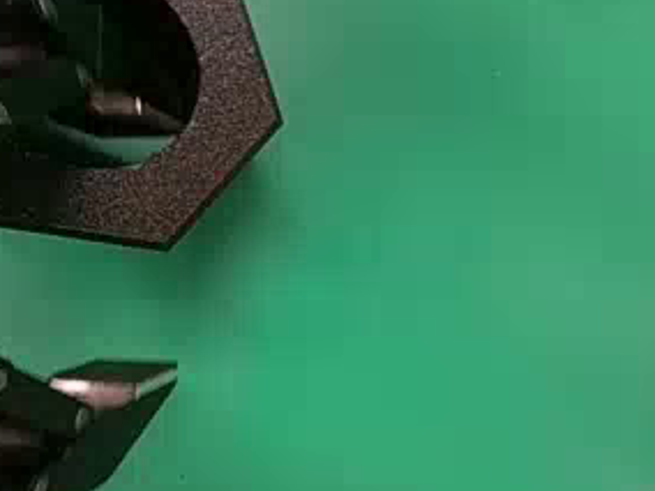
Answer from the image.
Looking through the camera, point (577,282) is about 26.1 cm away.
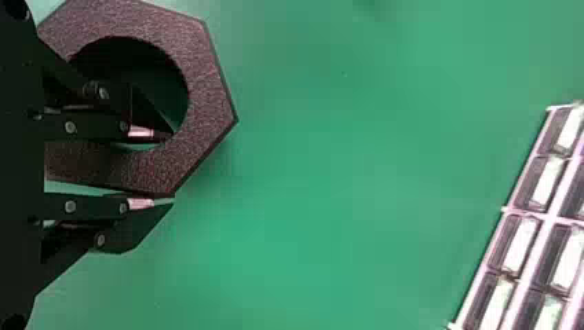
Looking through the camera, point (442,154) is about 31.5 cm away.
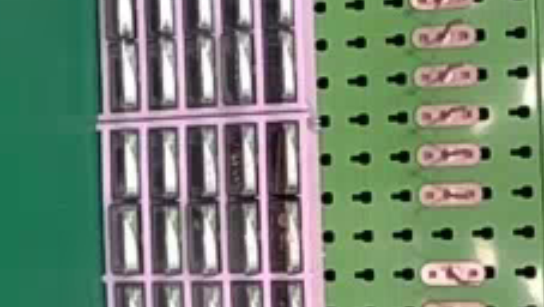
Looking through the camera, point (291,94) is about 52.7 cm away.
